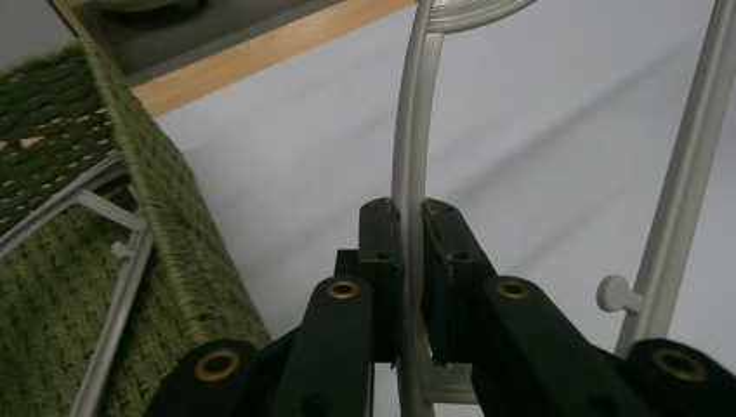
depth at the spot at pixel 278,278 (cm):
27.1
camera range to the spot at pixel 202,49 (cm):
140.8
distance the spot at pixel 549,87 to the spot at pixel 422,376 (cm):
36.4
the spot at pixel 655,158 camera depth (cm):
31.1
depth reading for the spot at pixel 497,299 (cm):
6.7
